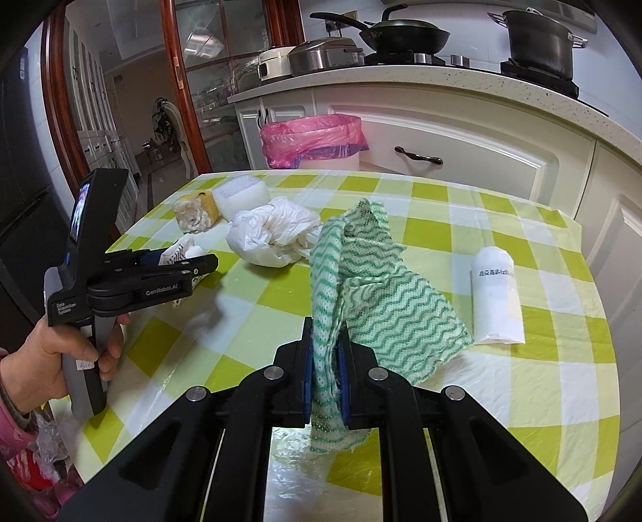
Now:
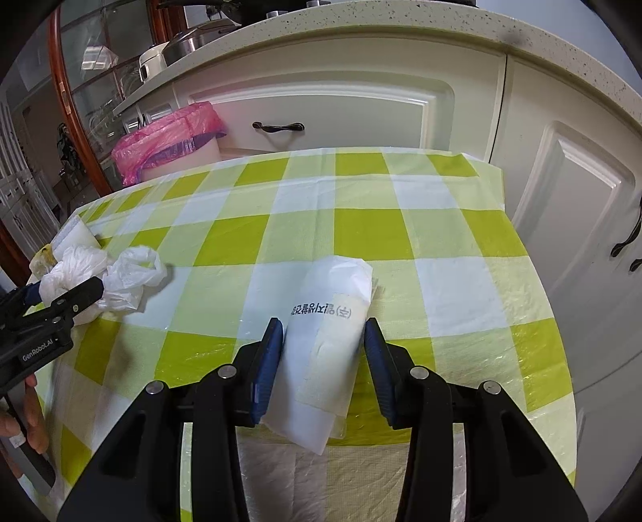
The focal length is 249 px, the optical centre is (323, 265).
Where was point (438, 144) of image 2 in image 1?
[542, 200]
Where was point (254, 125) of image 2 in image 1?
[396, 148]
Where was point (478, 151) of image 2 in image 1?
[568, 210]
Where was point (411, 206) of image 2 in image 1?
[532, 239]
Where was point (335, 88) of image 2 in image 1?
[474, 139]
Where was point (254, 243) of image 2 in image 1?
[445, 240]
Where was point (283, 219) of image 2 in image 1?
[460, 229]
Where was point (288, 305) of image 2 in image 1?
[479, 279]
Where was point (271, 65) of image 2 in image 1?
[424, 104]
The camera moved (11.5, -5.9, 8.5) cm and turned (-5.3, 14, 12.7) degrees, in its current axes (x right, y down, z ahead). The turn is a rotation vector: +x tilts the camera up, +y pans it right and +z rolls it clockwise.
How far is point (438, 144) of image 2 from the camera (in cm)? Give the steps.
Match in image 1: (542, 200)
Lens distortion: too large to triangulate
Estimated depth ≈ 28.5 cm
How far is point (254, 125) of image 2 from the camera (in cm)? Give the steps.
Match in image 1: (396, 148)
Lens distortion: too large to triangulate
Estimated depth ≈ 43.1 cm
